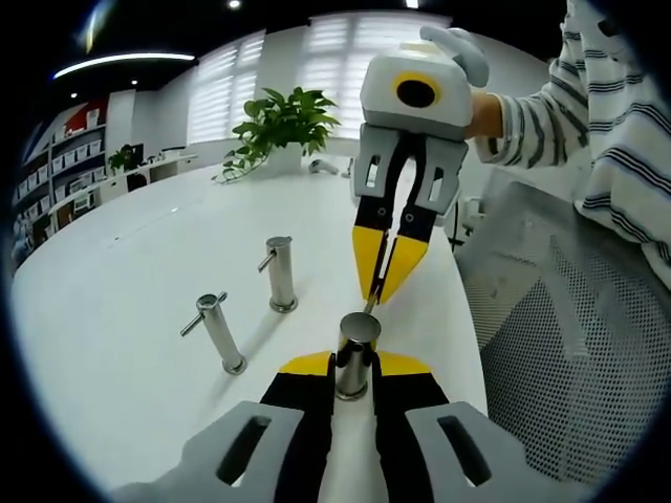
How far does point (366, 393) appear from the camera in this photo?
130mm

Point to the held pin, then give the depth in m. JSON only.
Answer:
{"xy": [356, 351], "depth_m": 0.099}

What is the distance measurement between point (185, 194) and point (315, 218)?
1.468 ft

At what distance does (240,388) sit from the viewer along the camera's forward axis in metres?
0.117

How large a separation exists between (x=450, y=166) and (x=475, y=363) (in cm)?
16.1

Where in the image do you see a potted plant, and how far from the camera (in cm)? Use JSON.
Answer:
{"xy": [278, 119], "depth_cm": 64.5}

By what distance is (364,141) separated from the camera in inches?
5.82

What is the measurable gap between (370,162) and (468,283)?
9.67 inches

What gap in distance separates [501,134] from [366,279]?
0.222 m

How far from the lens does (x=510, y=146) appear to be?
0.183m

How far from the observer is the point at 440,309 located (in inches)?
8.44

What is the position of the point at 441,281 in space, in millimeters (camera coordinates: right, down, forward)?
(114, 32, 262)

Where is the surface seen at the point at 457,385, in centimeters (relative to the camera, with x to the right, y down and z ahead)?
(8.2, 9.9, 13.6)

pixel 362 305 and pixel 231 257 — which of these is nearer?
pixel 362 305

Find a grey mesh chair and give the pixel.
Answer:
(566, 347)

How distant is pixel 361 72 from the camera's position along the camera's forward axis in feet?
6.043

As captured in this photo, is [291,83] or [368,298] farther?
[291,83]

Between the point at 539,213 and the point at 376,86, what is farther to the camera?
the point at 539,213

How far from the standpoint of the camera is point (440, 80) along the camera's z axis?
88 millimetres

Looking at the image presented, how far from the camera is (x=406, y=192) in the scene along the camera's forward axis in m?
0.729
